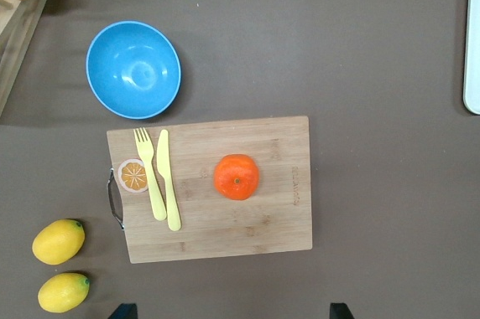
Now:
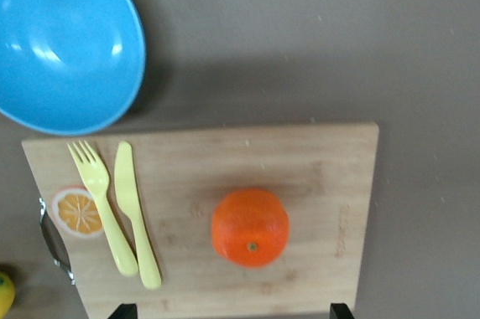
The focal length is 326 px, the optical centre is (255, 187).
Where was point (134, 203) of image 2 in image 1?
[167, 168]
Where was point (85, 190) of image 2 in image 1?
[139, 160]
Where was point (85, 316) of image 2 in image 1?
[127, 258]
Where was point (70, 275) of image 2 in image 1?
[122, 224]
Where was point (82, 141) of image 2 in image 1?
[141, 128]
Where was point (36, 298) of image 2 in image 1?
[95, 245]
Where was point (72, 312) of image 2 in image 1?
[118, 257]
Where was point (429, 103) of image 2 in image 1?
[336, 104]
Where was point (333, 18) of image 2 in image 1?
[276, 60]
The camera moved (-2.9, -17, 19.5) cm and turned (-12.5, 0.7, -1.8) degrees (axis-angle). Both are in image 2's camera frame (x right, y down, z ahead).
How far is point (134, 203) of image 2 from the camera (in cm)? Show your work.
In image 1: (167, 168)
Lens distortion: small
With the camera's turn undone = (167, 168) rotated by (12.5, -0.7, 1.8) degrees = (161, 91)
Shift in y = 91 - 203 = -112 px
Pixels from centre = 91 - 187 = -96 px
Depth = (focal length · move down - pixels from centre · move ahead) / shift = (326 · (-17) - (-96) · 19.5) / (-112) = (-5542 - (-1872)) / (-112) = -3670 / (-112) = 32.8 cm
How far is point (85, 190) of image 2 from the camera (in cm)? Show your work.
In image 1: (139, 160)
Lens distortion: small
With the camera's turn undone = (139, 160) rotated by (12.5, -0.7, 1.8) degrees = (131, 82)
Shift in y = 82 - 190 = -108 px
Pixels from centre = 82 - 187 = -105 px
Depth = (focal length · move down - pixels from centre · move ahead) / shift = (326 · (-17) - (-105) · 19.5) / (-108) = (-5542 - (-2047.5)) / (-108) = -3494.5 / (-108) = 32.4 cm
